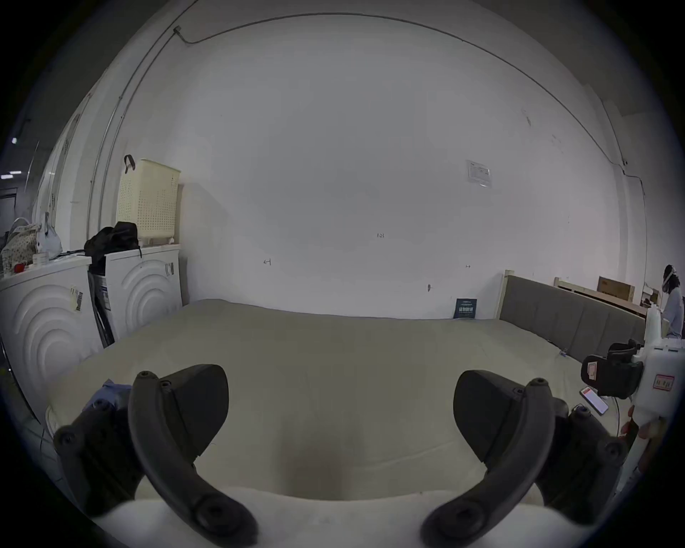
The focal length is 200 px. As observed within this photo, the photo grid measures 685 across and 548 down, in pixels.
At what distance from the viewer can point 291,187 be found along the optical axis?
1059mm

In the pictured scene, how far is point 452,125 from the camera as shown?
994 mm

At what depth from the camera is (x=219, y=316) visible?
0.882 metres

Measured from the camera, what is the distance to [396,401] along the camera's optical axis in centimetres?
46.7

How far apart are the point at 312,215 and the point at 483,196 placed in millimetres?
1129

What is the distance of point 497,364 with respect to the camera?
58.9cm

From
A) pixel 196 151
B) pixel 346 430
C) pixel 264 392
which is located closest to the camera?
pixel 346 430

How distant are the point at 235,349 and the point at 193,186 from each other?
113.6 cm

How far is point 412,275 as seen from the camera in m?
1.155

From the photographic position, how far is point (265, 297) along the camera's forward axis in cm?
116.0

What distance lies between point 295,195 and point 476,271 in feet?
4.052

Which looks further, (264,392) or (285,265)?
(285,265)

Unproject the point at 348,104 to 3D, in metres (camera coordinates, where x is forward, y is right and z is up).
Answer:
(0.969, 0.037, 1.060)

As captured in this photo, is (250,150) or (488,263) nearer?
(250,150)

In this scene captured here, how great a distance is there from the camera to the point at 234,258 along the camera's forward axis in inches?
44.15

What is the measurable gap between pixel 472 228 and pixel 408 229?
0.462 m

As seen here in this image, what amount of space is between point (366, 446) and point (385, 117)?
1.510 meters

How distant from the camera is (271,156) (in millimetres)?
1021

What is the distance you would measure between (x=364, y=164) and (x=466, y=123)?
2.860 feet

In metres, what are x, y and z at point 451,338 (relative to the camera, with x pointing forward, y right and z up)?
(0.859, 0.523, -0.305)

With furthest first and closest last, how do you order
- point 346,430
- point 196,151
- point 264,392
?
point 196,151, point 264,392, point 346,430

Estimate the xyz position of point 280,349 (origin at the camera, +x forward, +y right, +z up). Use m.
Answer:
(0.689, -0.230, -0.276)

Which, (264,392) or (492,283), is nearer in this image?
(264,392)
